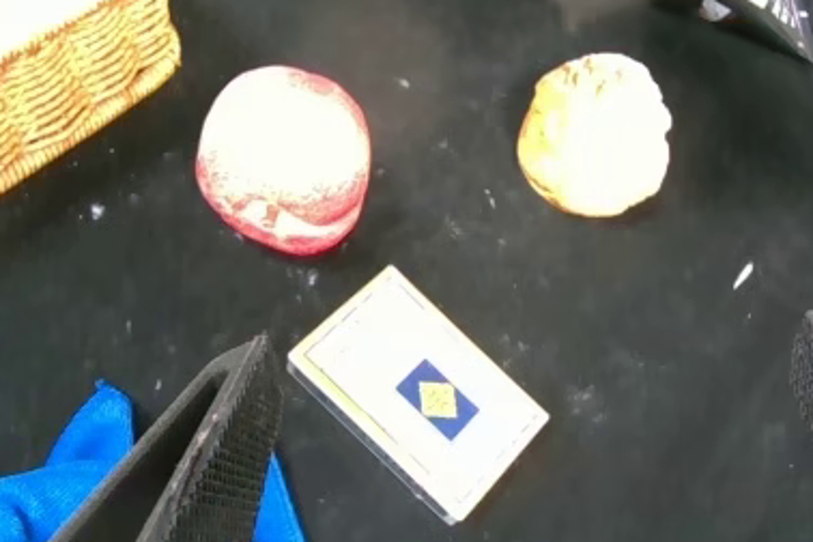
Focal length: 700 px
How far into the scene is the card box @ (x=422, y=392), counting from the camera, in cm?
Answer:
28.9
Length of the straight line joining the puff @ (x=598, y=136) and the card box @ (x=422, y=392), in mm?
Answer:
152
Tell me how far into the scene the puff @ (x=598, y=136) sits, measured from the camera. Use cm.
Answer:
33.2
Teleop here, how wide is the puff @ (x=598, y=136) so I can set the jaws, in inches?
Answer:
2.9
